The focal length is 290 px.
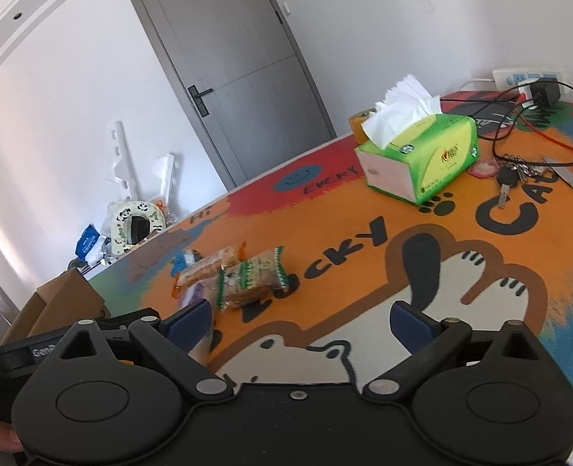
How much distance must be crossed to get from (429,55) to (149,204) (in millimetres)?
1628

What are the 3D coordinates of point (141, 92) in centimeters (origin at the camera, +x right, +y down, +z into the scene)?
(-98.2, -93.7, 163.5)

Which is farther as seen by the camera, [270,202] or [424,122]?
[270,202]

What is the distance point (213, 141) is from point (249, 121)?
27.8 centimetres

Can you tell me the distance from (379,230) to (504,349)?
24.3 cm

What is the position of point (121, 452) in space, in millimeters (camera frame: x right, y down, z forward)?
(-29, 37, 33)

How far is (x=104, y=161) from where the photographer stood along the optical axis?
175.3cm

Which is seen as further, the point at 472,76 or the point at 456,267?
the point at 472,76

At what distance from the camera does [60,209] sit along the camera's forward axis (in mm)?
1787

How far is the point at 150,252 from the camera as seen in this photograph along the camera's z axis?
56.3 cm

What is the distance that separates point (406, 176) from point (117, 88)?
203.4 centimetres

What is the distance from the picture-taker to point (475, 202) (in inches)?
10.25

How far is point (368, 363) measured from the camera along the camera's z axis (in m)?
0.18

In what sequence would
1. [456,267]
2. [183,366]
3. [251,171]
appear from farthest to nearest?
[251,171]
[456,267]
[183,366]

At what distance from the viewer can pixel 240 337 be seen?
25.8 centimetres

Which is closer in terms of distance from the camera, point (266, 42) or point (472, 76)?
point (472, 76)

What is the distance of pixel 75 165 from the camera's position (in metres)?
1.70

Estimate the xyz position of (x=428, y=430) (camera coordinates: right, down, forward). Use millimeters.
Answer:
(26, 36, 40)

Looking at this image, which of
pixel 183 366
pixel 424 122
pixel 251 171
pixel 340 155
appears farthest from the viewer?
pixel 251 171

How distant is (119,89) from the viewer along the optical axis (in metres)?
1.58

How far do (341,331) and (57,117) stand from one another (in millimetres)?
2326

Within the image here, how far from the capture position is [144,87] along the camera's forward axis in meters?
1.63

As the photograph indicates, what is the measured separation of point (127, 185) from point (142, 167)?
0.17 metres
